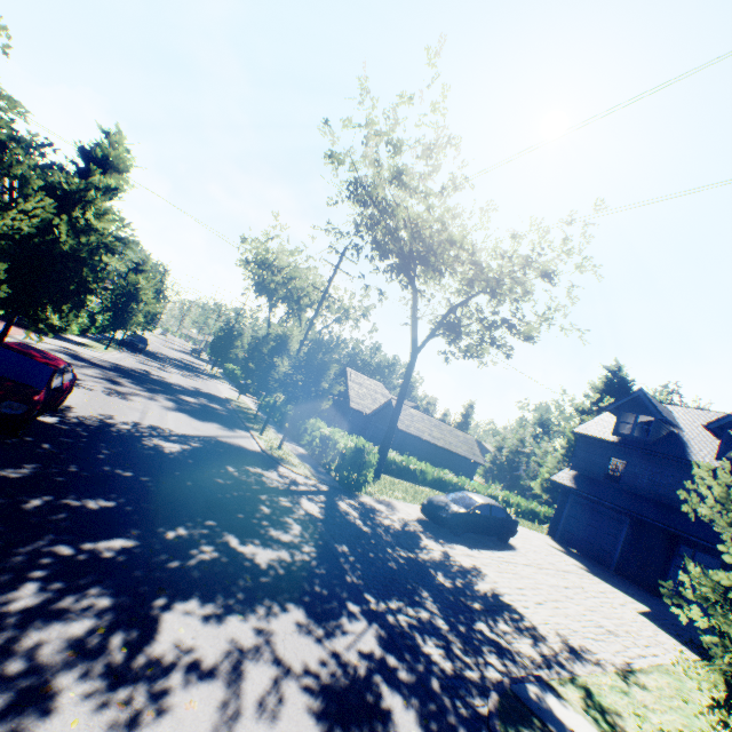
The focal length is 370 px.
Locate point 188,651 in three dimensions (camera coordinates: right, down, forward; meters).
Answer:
(-2.27, 3.65, 4.68)

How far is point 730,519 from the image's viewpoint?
4.67 meters

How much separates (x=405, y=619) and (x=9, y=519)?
23.9 feet

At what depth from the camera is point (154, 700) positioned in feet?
12.8

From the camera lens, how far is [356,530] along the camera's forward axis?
1178 cm

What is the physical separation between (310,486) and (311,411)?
4.82 m

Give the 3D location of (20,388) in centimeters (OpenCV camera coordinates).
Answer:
(-793, 51, 839)

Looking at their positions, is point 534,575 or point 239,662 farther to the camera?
point 534,575

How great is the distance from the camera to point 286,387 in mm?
18484

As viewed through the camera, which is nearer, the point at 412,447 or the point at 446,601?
the point at 446,601

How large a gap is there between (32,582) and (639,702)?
11.8m

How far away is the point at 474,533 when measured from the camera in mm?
16000

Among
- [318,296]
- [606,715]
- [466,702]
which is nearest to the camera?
[466,702]

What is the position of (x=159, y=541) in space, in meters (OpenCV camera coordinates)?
(-3.81, 3.24, 6.76)

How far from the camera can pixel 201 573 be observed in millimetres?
6348

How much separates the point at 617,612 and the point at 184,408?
2063 centimetres

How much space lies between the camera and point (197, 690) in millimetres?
4211

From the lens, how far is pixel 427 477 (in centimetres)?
2950

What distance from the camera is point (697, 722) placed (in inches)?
317

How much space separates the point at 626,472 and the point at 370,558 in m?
18.7

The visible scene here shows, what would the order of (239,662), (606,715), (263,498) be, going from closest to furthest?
(239,662) → (606,715) → (263,498)

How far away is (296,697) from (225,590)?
84.1 inches

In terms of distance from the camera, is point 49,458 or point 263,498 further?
point 263,498
